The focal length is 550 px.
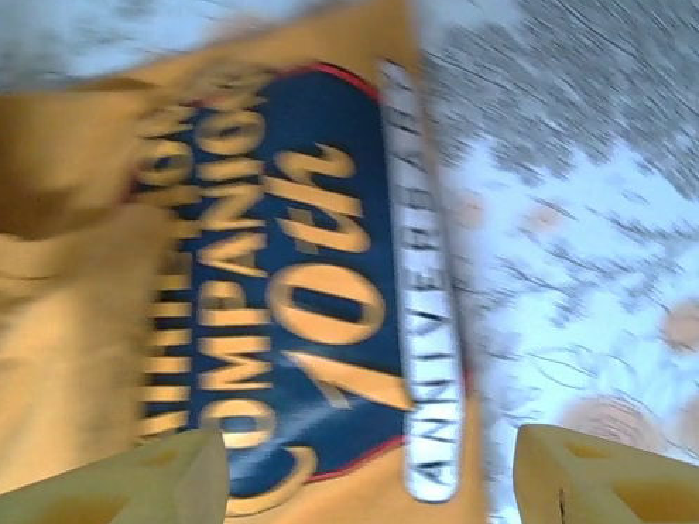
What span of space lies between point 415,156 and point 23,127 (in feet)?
0.572

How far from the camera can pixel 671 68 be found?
0.203 meters

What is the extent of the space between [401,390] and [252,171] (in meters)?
0.093

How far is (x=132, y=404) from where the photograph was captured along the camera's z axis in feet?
0.643

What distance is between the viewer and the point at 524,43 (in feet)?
0.710

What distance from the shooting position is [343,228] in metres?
0.189

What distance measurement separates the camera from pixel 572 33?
212 mm

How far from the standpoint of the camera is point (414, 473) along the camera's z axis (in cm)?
20.2

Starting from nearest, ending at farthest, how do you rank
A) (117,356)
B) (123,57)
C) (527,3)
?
(117,356), (527,3), (123,57)

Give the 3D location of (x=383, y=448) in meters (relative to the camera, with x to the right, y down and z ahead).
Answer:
(0.012, 0.067, 0.202)

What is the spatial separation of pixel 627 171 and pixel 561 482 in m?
0.168

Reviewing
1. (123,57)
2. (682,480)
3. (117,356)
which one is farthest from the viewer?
(123,57)

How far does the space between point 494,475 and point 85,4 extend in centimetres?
28.4

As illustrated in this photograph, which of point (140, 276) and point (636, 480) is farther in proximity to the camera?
point (140, 276)

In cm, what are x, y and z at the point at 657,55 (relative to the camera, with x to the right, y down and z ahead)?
(11.9, -7.9, 20.5)

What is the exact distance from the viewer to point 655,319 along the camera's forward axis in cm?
20.6

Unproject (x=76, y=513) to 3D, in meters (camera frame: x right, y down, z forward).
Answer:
(-0.036, 0.033, 0.074)

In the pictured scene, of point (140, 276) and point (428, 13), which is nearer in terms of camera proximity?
point (140, 276)

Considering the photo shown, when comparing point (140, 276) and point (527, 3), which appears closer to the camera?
point (140, 276)

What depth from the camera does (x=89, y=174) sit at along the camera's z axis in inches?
9.25

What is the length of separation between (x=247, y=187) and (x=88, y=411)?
0.090 meters

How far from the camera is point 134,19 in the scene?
258mm

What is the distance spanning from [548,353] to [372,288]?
0.262 ft
